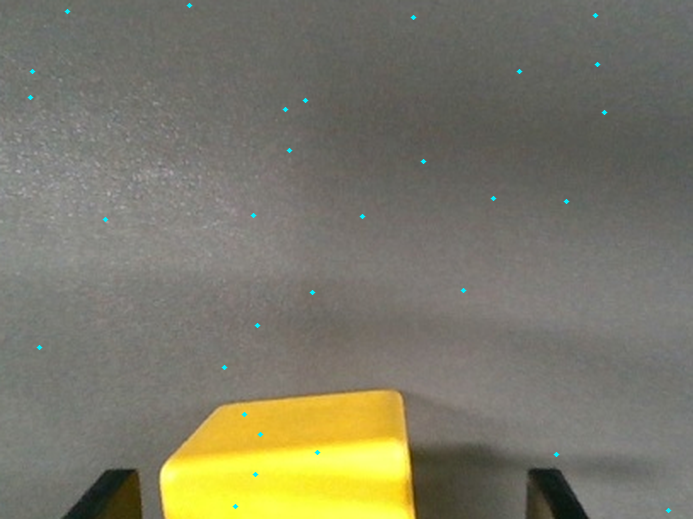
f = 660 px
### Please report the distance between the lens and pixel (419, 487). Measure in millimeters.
179

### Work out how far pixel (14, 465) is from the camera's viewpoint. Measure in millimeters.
183

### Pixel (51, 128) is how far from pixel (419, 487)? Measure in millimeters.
140

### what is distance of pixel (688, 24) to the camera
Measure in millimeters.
174

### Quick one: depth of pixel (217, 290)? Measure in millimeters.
180

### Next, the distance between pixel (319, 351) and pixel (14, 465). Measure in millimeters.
90

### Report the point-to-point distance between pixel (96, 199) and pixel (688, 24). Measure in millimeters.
167

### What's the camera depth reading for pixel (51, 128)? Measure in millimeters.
181

